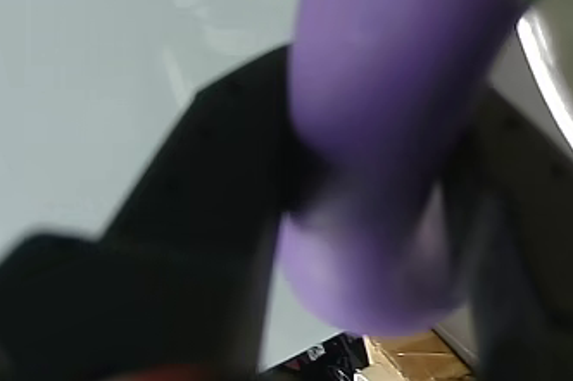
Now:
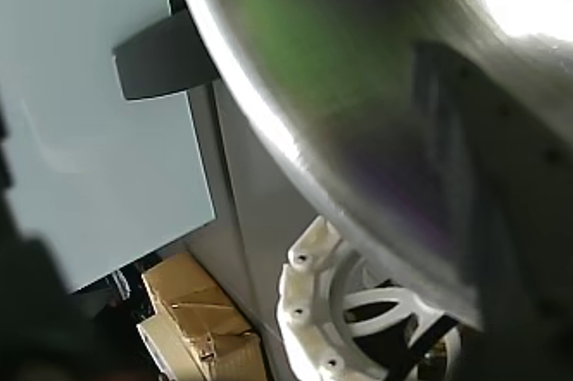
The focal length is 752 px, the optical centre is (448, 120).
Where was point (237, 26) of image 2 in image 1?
out of view
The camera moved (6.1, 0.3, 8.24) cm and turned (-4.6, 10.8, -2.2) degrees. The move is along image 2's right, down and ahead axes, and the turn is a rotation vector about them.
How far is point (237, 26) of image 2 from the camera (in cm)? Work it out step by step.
In image 1: out of view, so can't triangulate
Depth by eye ≈ 21.6 cm
